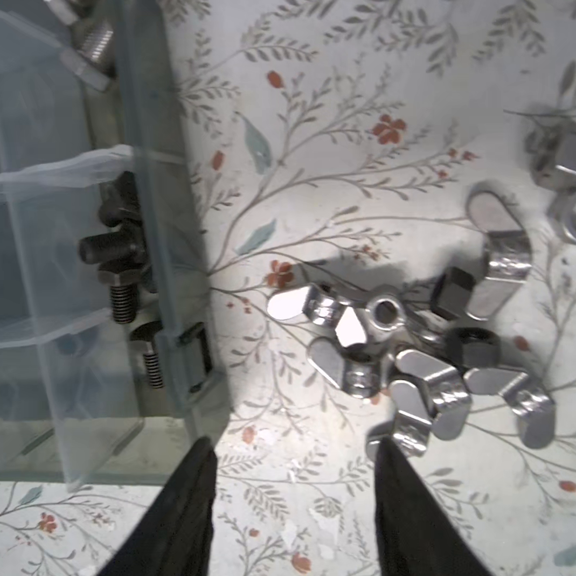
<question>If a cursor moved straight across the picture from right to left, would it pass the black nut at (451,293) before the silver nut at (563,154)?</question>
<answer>no</answer>
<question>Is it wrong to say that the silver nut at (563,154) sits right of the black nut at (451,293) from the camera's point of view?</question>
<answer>no</answer>
